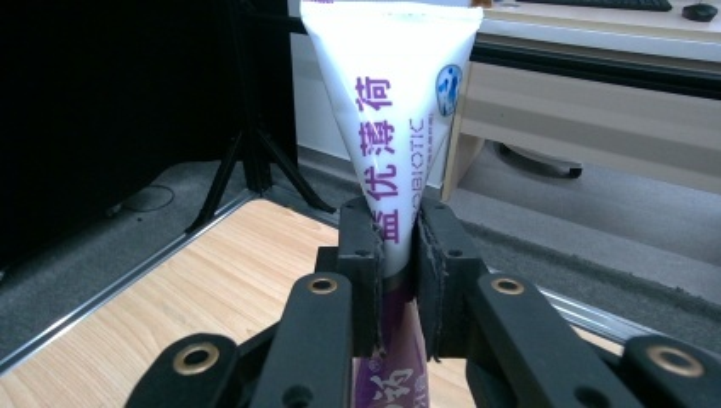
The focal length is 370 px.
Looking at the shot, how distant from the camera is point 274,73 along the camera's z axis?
133.0 cm

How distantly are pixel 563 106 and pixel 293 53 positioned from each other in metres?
1.02

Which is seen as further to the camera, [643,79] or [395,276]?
[643,79]

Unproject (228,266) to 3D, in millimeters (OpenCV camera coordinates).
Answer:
(-162, 77, 457)

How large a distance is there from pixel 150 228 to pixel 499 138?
4.355 ft

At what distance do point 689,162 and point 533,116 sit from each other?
1.431 ft

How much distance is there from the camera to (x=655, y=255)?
4.230ft

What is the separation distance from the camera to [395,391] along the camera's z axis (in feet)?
0.33

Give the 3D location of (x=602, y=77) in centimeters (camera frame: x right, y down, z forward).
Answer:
(50.7, -26.4, 76.5)

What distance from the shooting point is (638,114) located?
1041 mm

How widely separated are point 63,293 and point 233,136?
0.74 m

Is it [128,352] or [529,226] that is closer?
[128,352]

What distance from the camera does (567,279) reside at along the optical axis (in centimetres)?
120.0

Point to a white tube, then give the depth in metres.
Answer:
(395, 102), 0.079 metres

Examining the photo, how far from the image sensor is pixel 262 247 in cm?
48.5

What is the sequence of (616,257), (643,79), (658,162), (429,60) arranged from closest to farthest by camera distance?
(429,60) < (643,79) < (658,162) < (616,257)

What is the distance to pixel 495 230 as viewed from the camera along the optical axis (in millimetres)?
1392

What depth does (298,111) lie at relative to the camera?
1661mm
